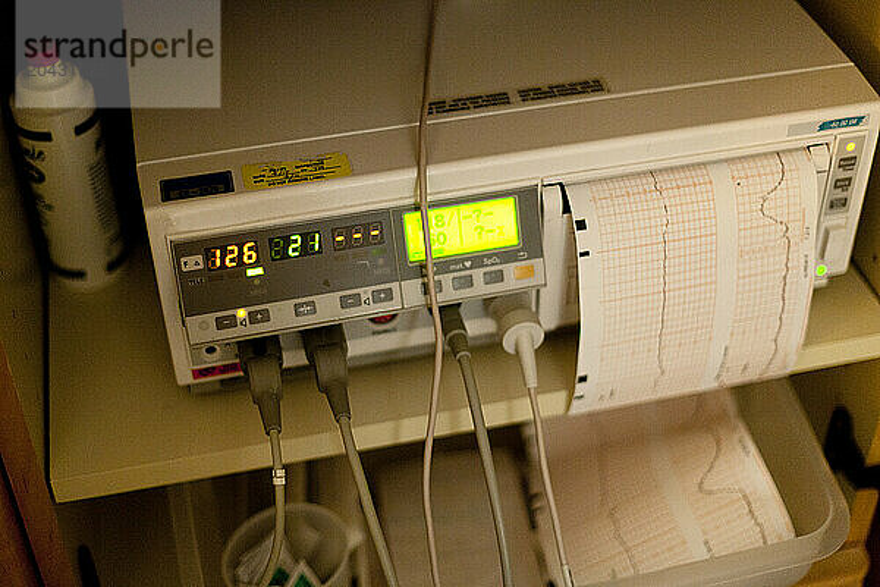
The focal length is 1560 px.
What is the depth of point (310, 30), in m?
1.08
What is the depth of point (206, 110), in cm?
100.1
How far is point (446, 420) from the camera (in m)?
1.02
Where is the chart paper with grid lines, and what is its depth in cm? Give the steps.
Location: (693, 275)
Endpoints: (572, 401), (813, 166)
Size in the image = sqrt((813 - 572)**2 + (401 - 166)**2) = 337 px
True size ~ 21.0 cm
Depth = focal length * true size / size in the image = 1560 * 21.0 / 337 = 97.2 cm
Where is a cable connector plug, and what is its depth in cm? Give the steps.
Location: (264, 377)
Endpoints: (257, 339), (273, 429)
Size in the image = sqrt((273 - 257)**2 + (429 - 339)**2) = 91 px
True size ~ 5.6 cm
Depth = focal length * true size / size in the image = 1560 * 5.6 / 91 = 96.0 cm
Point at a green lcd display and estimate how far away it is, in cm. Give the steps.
Location: (464, 229)
Endpoints: (405, 238), (517, 219)
Size in the image = sqrt((517 - 405)**2 + (238 - 219)**2) = 114 px
True size ~ 6.9 cm
Depth = focal length * true size / size in the image = 1560 * 6.9 / 114 = 94.4 cm
